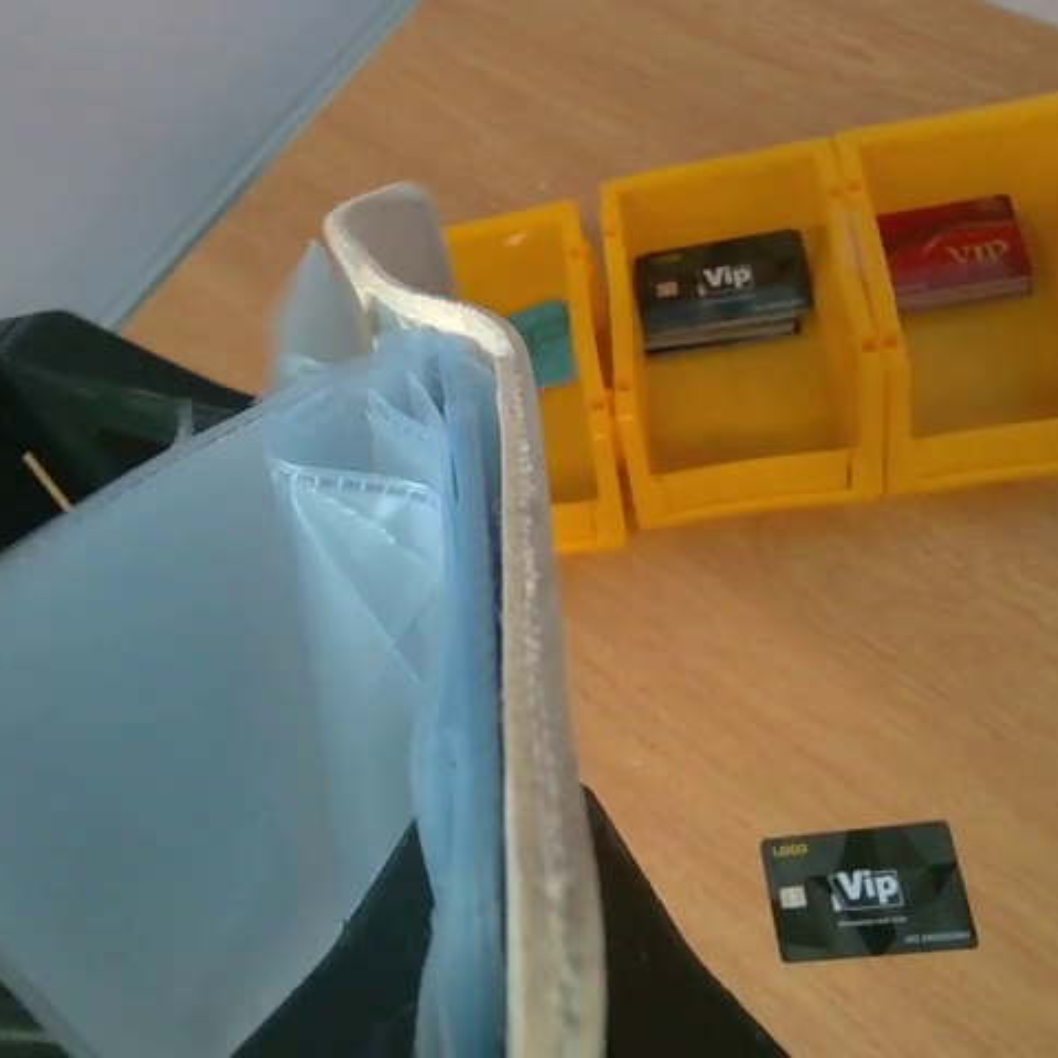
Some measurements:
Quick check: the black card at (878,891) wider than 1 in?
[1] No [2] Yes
[2] Yes

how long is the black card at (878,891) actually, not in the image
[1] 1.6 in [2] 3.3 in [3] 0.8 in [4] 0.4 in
[2] 3.3 in

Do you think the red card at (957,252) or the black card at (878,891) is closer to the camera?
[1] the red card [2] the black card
[2] the black card

